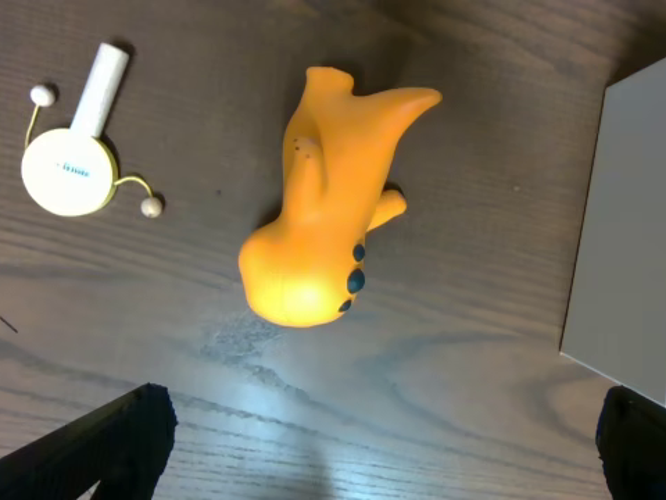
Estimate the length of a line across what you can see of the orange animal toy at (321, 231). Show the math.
Physical span: about 12.9 cm
Endpoints: (287, 326), (372, 95)
Span in pixels = sqrt((372 - 287)^2 + (326 - 95)^2) = 246 px
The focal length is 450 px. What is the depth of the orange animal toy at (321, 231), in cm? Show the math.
Distance = focal length * physical span / span in pixels = 450 * 12.9 / 246 = 23.6 cm
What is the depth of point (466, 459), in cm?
30.9
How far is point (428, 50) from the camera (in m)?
0.293
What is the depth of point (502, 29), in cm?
29.8
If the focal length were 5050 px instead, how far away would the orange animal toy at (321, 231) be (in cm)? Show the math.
Distance = focal length * physical span / span in pixels = 5050 * 12.9 / 246 = 264.8 cm
